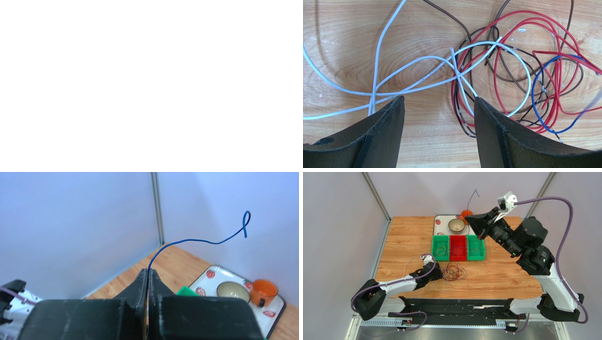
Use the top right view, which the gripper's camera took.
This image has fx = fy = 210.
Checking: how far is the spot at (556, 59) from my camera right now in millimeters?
Approximately 216 mm
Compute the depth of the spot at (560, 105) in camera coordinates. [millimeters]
Approximately 230 mm
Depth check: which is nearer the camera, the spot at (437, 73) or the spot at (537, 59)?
The spot at (437, 73)
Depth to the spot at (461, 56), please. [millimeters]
Approximately 174 mm
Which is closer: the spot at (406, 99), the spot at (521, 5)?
The spot at (406, 99)
